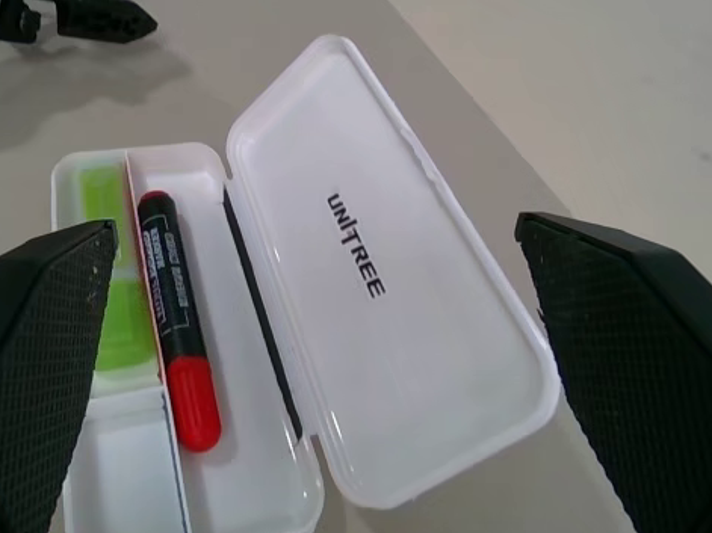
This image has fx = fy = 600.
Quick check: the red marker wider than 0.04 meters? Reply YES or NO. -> NO
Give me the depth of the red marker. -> roughly 0.252 meters
